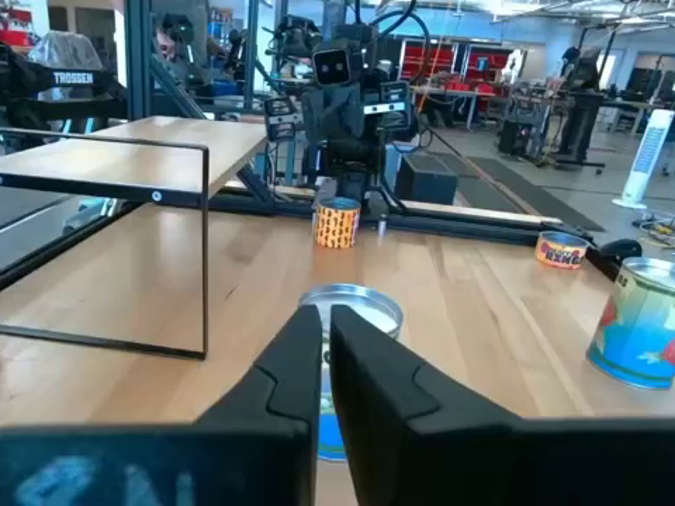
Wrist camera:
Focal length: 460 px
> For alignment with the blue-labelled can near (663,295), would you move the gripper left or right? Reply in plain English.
Going by the photo, right.
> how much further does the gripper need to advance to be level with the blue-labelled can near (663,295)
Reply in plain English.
I'd say 23.6 cm.
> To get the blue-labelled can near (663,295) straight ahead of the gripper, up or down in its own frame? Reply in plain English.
It's down.
